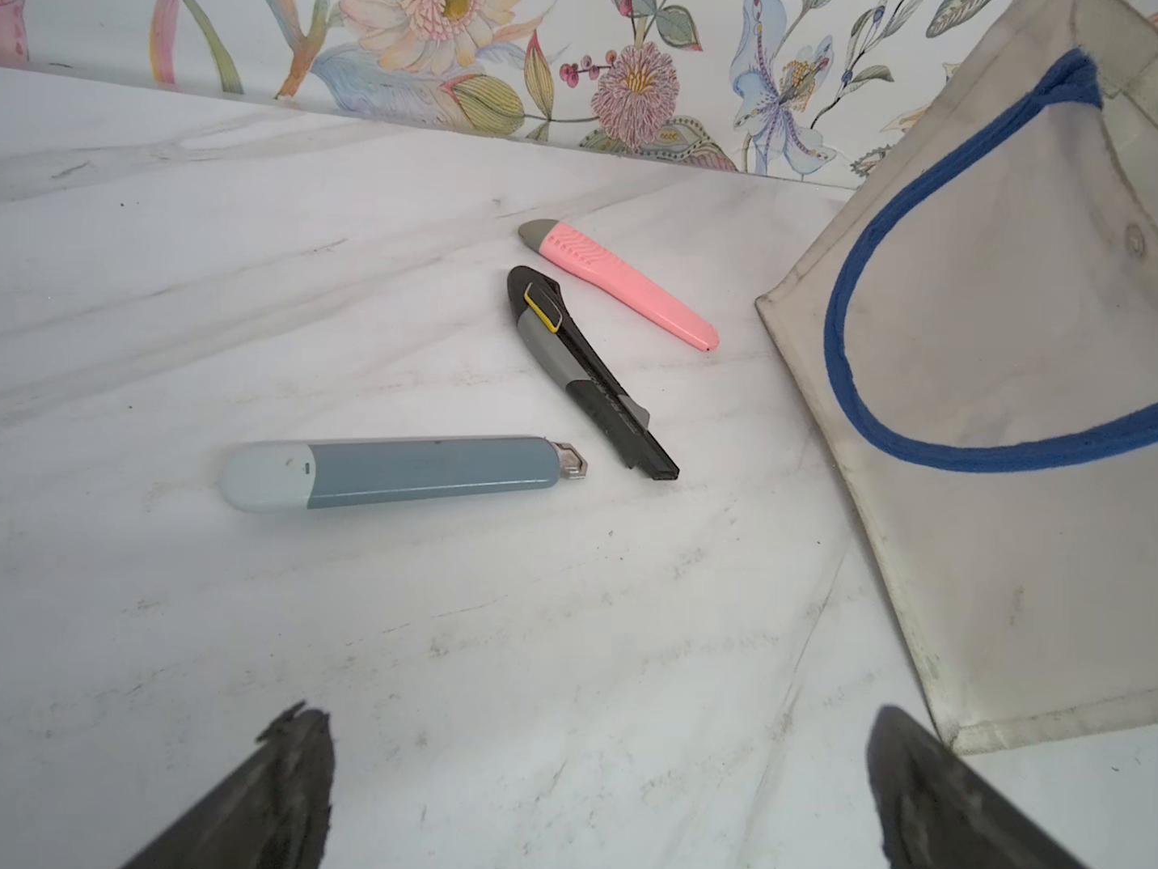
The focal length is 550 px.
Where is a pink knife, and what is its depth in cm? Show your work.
Position in the image: (549, 237)
Opposite edges: (525, 223), (717, 336)
Apparent size = √((717 − 525)² + (336 − 223)²) = 223 px
Actual size ≈ 15.5 cm
Distance from the camera = focal length × actual size ÷ apparent size = 550 × 15.5 ÷ 223 = 38.2 cm
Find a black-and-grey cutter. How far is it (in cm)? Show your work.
Position in the image: (543, 321)
Opposite edges: (511, 270), (658, 479)
Apparent size = √((658 − 511)² + (479 − 270)²) = 256 px
Actual size ≈ 14.9 cm
Distance from the camera = focal length × actual size ÷ apparent size = 550 × 14.9 ÷ 256 = 32.0 cm
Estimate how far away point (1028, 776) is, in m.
0.299
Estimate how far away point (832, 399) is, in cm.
37.4
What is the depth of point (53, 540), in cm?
20.0
